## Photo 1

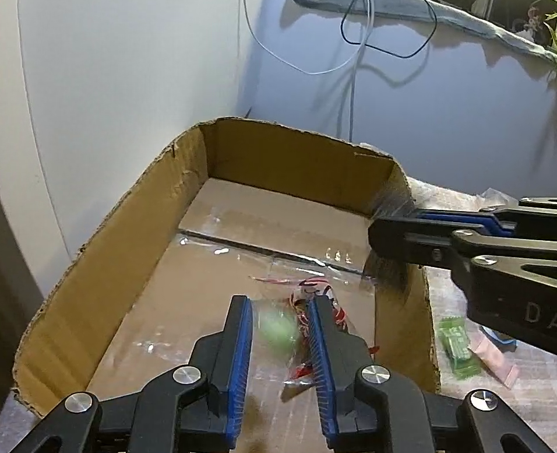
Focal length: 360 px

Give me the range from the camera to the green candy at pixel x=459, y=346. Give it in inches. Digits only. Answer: 8.5
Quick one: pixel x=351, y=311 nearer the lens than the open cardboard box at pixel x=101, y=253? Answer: No
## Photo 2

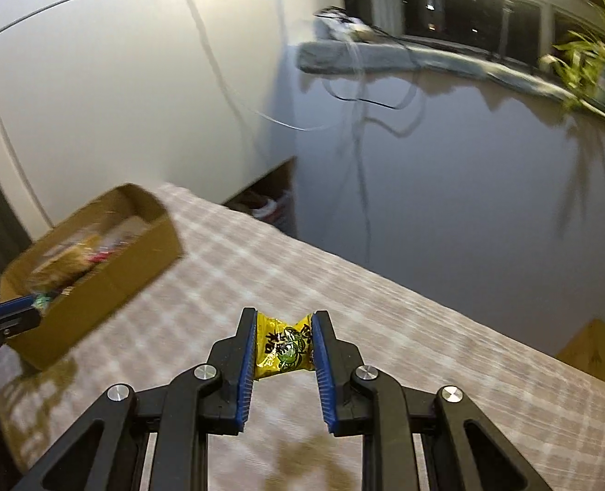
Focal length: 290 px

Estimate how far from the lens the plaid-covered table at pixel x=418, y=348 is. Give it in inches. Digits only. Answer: 8.8
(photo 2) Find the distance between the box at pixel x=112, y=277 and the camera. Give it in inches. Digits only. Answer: 9.8
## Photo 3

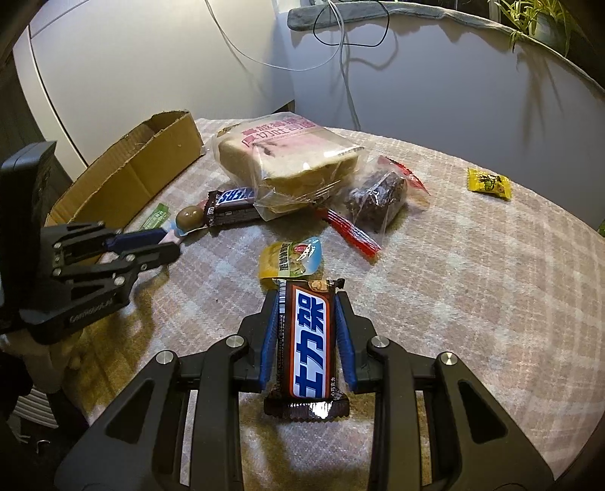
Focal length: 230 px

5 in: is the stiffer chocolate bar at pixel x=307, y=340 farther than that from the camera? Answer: No
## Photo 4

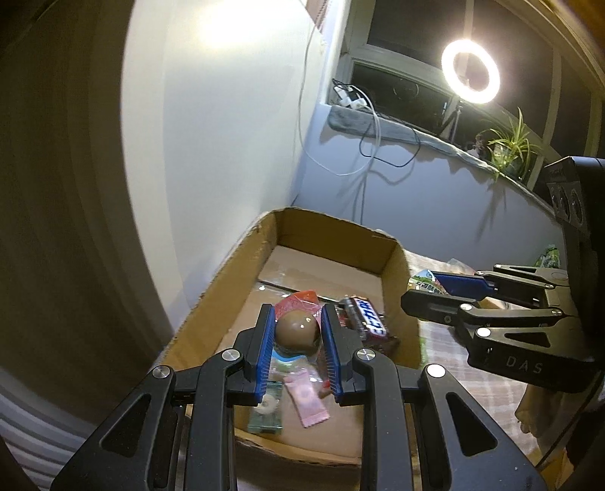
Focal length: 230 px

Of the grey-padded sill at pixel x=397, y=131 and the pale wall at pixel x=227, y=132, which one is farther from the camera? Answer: grey-padded sill
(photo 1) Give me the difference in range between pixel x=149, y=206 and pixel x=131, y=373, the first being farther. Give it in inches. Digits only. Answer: 1.9
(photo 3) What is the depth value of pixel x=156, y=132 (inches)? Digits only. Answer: 12.7
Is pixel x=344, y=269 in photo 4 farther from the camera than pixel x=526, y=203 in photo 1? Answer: Yes
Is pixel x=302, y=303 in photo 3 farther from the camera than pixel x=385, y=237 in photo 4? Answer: No
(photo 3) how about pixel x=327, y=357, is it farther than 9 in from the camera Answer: No
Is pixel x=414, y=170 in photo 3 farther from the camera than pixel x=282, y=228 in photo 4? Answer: No
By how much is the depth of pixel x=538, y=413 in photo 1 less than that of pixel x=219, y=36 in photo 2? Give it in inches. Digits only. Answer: 10.1
